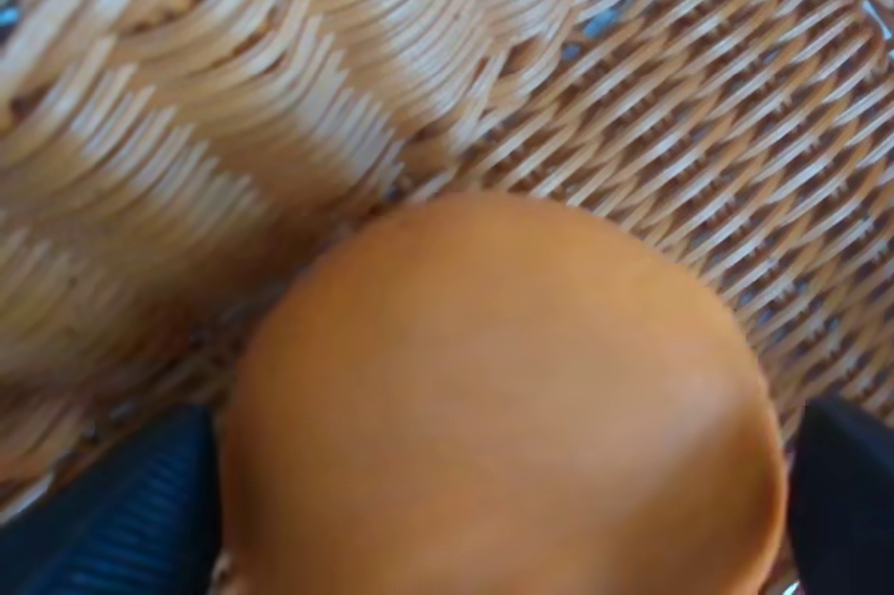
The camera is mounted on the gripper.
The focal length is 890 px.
Prompt: How distant is the basket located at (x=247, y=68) from the gripper fingertips? Measure in centimeters.
Response: 6.3

